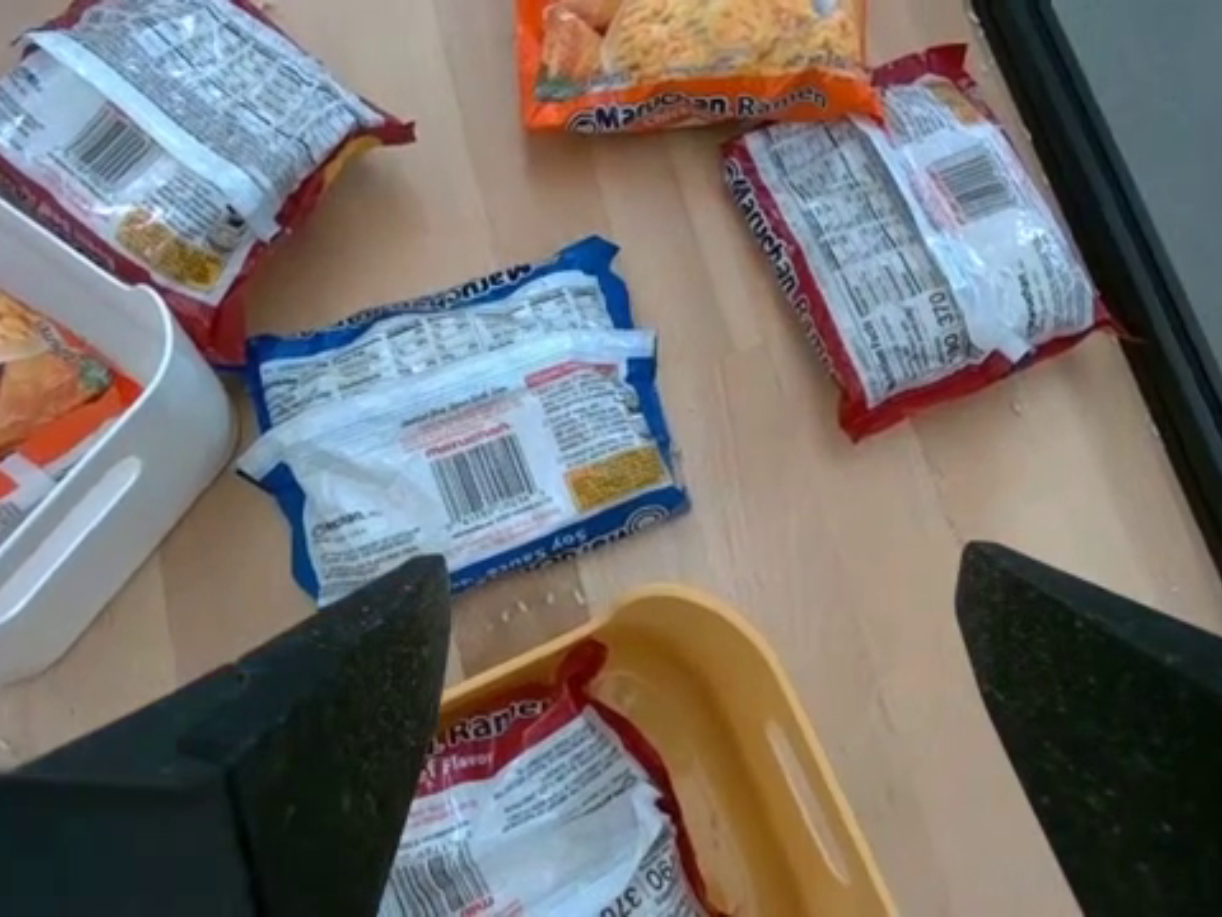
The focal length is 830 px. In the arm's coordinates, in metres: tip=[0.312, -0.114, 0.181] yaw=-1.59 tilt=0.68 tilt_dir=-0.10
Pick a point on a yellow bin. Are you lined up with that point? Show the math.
Yellow bin: at (693, 678)
Going straight down, the gripper lands at: (618, 676)
Offset right in the image: about 0.025 m
Offset up in the image: about -0.001 m
Image right, in the arm's axes = (cos(yaw), sin(yaw)) = (cos(-1.59), sin(-1.59)) = (-0.019, -1.000)
Image up, in the arm's axes = (-sin(yaw), cos(yaw)) = (1.000, -0.019)
Move = offset right * image right + offset up * image up = 0.025 * (-0.019, -1.000) + (-0.001) * (1.000, -0.019) = (-0.001, -0.025) m
New position = tip + move = (0.312, -0.114) + (-0.001, -0.025) = (0.311, -0.139) m
Distance to move = sqrt((-0.001)^2 + (-0.025)^2) = 0.025 m
Lined up (within 0.02 m)? 0.025 >= 0.02, so no
